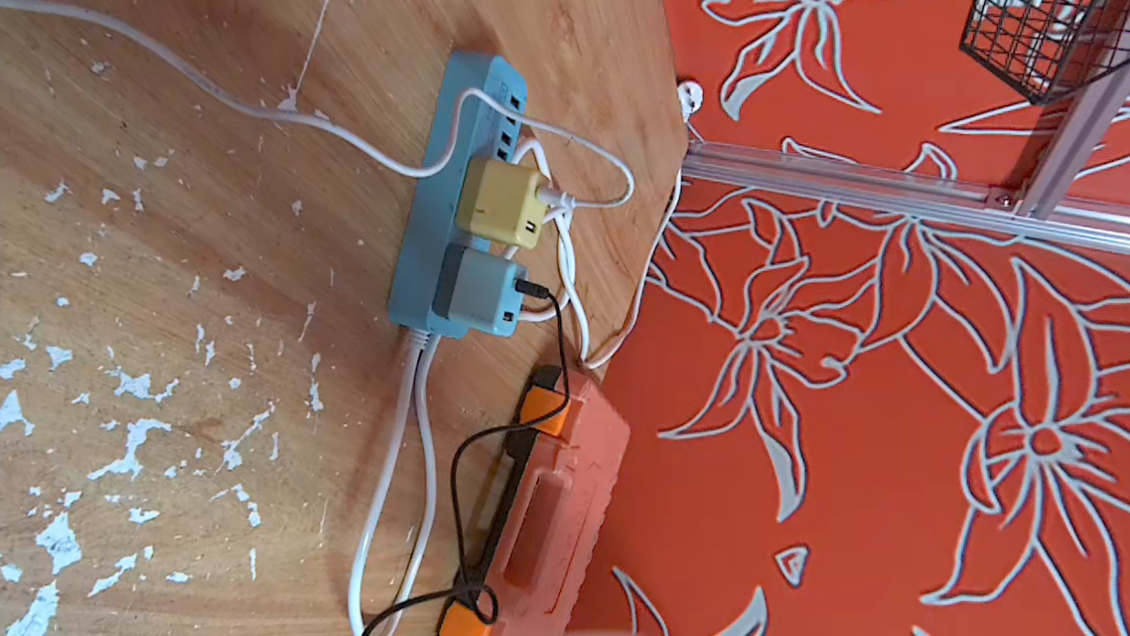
To grasp the yellow adapter seen at (502, 210), the gripper must open about 5 centimeters.
The camera sees the yellow adapter seen at (502, 210) at a depth of 38 centimeters.
The yellow adapter seen at (502, 210) and the blue power strip seen at (476, 69) are 8 centimeters apart.
